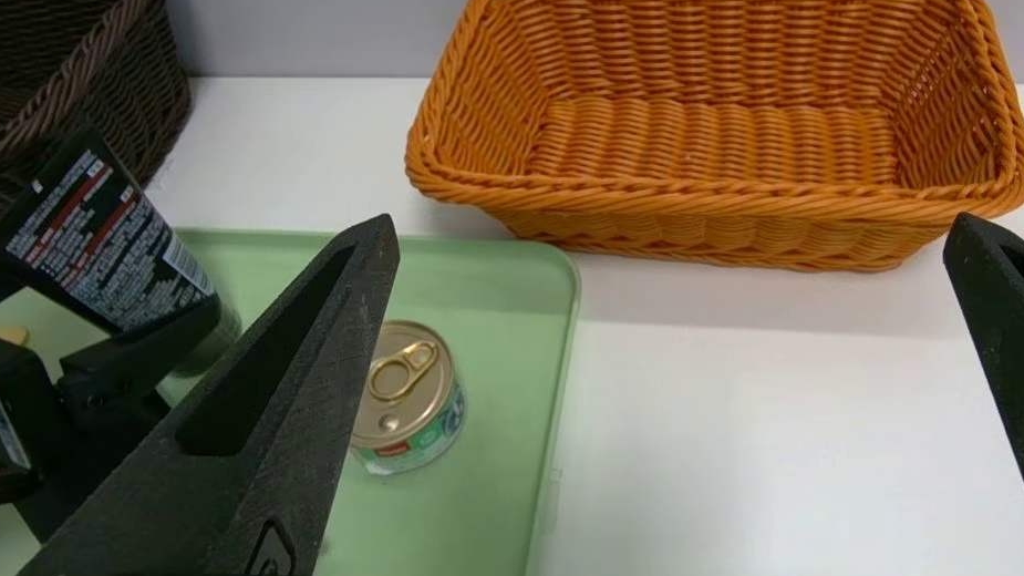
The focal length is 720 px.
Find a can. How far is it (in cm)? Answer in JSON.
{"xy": [411, 400], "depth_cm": 32.7}
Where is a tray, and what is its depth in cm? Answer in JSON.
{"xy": [421, 569], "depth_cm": 31.3}
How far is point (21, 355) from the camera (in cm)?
24.5
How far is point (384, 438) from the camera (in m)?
0.317
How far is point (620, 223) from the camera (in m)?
0.370
